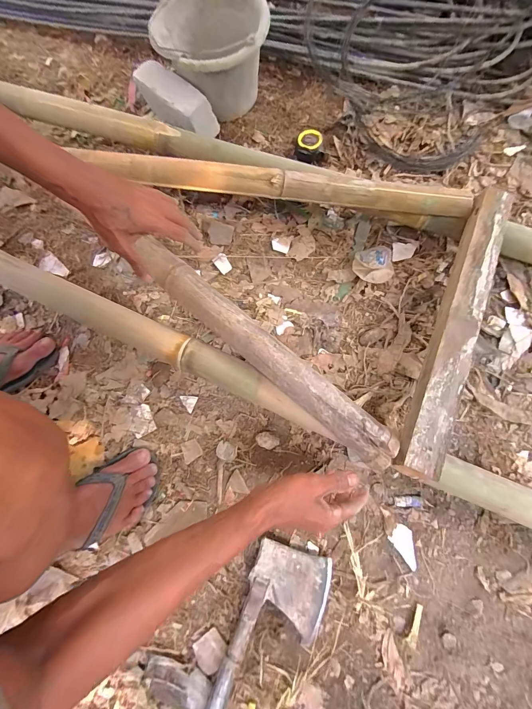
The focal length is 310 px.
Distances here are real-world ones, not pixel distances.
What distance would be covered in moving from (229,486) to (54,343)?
452 millimetres

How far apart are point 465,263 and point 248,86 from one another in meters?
0.651

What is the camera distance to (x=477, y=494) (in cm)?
46.7

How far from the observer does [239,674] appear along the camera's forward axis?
45.9 centimetres

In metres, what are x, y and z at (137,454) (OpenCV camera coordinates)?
(-0.226, 0.176, 0.543)

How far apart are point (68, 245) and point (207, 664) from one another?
2.734 ft

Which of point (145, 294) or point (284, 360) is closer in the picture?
point (284, 360)

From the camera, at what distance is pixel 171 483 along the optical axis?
0.553 meters

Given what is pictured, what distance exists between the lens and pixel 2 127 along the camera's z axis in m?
0.322

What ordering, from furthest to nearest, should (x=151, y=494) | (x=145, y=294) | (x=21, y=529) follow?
(x=145, y=294)
(x=151, y=494)
(x=21, y=529)

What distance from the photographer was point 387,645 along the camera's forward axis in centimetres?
46.0

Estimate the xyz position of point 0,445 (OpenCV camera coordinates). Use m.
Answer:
(-0.151, 0.052, 0.176)

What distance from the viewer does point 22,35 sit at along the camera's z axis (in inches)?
35.29

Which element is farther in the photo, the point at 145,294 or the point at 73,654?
the point at 145,294

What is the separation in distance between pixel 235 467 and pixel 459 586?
1.320ft

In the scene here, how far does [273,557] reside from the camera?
49.4 centimetres

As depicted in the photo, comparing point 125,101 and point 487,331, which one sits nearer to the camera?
point 487,331

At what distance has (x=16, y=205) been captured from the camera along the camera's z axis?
737 mm

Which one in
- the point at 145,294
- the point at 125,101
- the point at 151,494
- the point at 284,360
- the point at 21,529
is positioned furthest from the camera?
the point at 125,101

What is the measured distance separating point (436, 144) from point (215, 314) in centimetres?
71.0

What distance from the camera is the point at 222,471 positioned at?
0.561 metres

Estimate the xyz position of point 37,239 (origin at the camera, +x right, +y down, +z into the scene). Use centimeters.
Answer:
(-52.7, -26.6, 71.4)

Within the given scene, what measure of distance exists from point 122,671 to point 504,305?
0.921m
